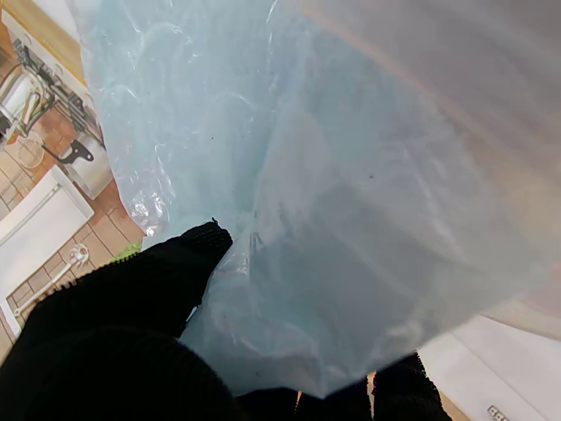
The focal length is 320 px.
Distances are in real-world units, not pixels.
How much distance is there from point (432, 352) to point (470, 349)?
0.034 meters

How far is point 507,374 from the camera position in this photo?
30.9 centimetres

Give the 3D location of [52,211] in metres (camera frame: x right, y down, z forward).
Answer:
(-0.327, 0.001, 0.435)

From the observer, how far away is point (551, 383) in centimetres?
30.1

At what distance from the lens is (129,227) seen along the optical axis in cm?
40.9

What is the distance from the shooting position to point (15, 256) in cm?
42.1

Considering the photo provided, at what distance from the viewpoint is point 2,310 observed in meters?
0.396

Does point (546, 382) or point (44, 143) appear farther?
point (44, 143)

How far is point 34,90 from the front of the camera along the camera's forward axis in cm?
45.6

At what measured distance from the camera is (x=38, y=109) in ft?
1.492

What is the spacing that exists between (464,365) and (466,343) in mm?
21

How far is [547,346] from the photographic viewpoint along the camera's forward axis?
30.6 centimetres

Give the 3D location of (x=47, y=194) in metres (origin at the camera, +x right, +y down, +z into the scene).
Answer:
(-0.343, -0.024, 0.446)

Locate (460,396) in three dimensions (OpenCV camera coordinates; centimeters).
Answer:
(17.4, 18.0, 31.3)

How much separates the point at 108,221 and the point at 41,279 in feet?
0.392

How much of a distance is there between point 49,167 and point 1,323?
0.225 meters

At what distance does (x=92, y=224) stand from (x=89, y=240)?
0.023m

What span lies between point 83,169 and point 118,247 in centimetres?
13.6

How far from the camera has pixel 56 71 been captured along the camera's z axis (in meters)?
0.460
